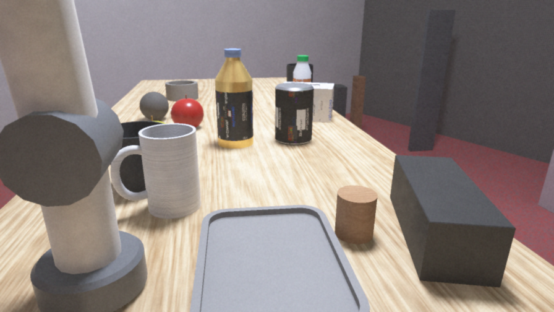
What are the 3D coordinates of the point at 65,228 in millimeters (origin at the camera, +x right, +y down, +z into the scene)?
(-160, 54, 275)

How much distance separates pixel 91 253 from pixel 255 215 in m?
0.195

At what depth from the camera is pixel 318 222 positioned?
16.85 inches

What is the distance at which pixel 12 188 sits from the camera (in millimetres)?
248

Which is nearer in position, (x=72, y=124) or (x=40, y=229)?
(x=72, y=124)

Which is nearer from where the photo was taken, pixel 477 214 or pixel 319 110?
pixel 477 214

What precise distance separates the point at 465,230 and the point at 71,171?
31.5 cm

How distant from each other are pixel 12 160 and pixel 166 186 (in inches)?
7.57

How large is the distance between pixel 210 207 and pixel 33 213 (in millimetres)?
216

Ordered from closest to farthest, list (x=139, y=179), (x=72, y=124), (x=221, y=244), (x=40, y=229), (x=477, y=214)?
1. (x=72, y=124)
2. (x=477, y=214)
3. (x=221, y=244)
4. (x=40, y=229)
5. (x=139, y=179)

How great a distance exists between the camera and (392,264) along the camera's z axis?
0.360 metres

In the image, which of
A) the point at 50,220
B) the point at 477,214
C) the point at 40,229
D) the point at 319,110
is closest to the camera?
the point at 50,220

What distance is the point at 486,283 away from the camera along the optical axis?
1.079 feet

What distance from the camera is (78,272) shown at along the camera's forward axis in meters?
0.290

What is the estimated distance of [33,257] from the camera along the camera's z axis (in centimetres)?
36.6

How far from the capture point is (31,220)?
435 mm

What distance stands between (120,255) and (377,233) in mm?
267

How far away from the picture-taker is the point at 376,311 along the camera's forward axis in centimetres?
30.2

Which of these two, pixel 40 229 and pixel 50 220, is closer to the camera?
pixel 50 220

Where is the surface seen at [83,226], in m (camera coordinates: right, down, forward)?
(-0.148, 0.054, 0.279)

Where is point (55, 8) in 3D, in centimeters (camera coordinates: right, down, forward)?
(-14.2, -9.4, 23.4)

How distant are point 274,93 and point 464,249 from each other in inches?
37.13

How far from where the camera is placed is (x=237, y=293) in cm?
31.6
